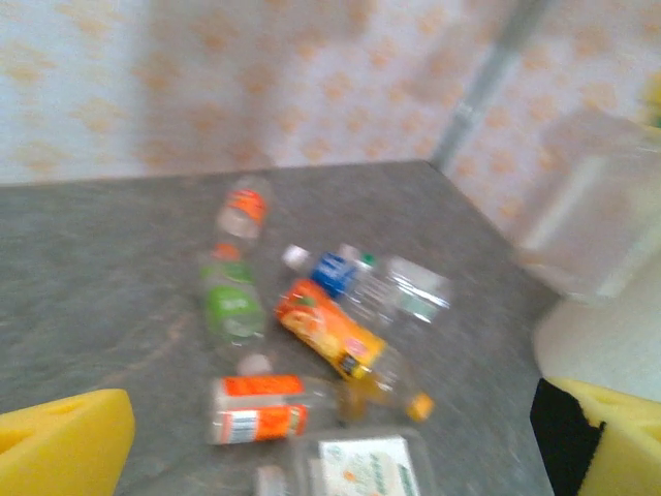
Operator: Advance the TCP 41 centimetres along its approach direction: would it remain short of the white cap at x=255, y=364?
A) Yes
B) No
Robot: B)
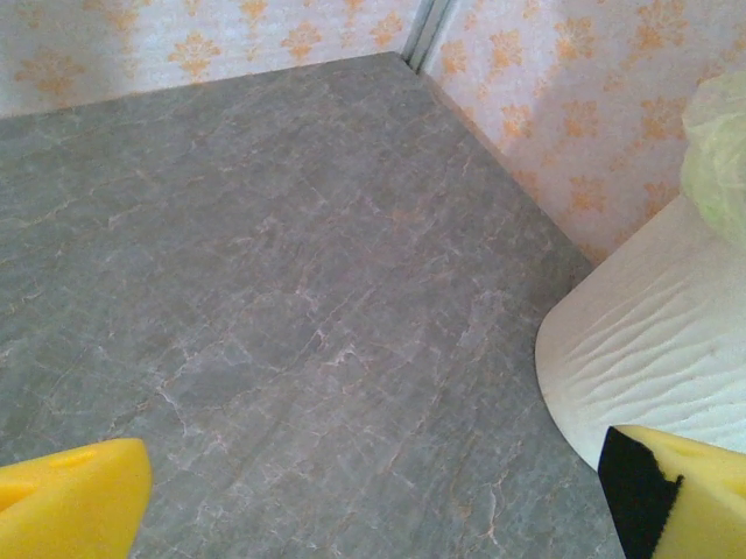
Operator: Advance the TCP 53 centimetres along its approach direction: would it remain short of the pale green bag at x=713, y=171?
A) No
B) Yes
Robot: A)
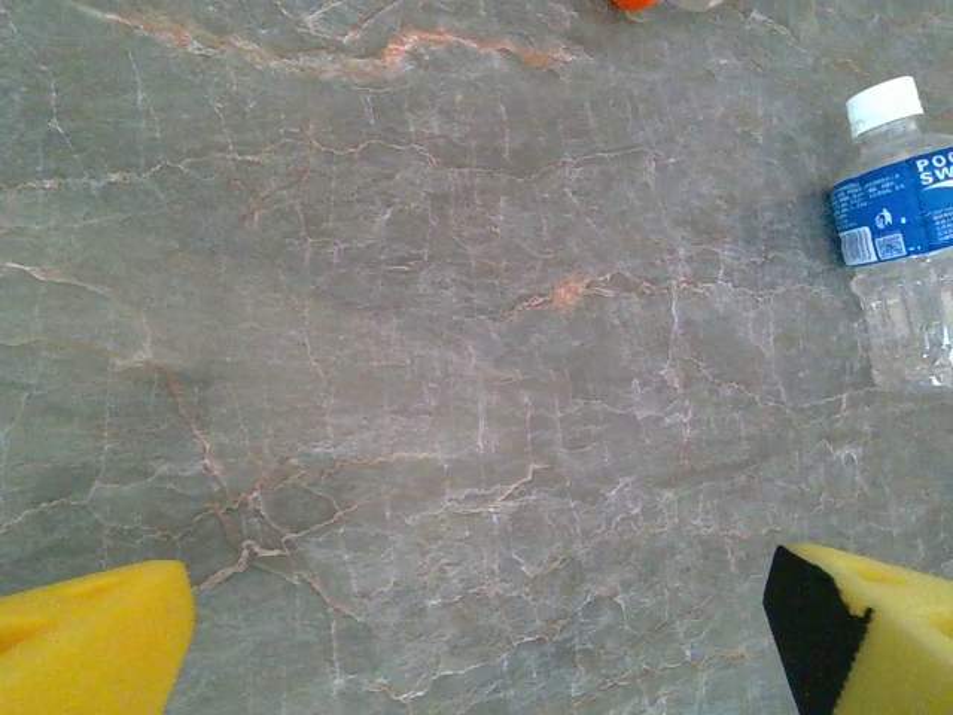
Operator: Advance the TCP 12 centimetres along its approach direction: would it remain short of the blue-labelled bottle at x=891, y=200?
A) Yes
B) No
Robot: A)
